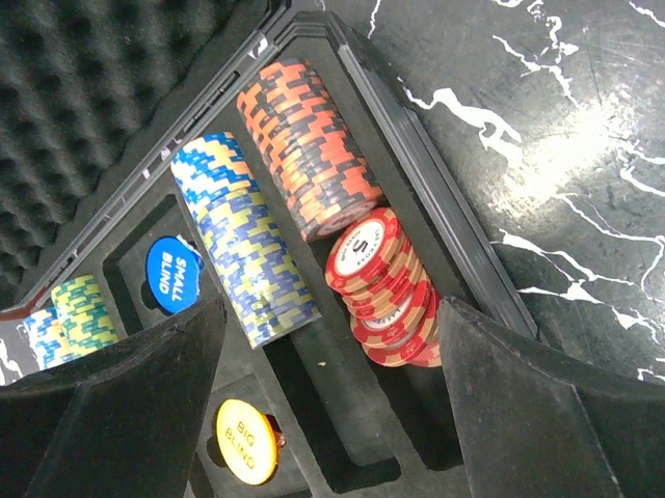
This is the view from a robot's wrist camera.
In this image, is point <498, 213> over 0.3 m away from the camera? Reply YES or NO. NO
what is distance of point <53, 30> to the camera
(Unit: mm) 162 mm from the camera.
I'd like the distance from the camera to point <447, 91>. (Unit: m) 0.191 m, roughly.
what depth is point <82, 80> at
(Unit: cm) That's 18.4 cm.
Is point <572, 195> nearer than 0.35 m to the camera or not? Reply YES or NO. YES
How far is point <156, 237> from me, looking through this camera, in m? It's about 0.252 m away.
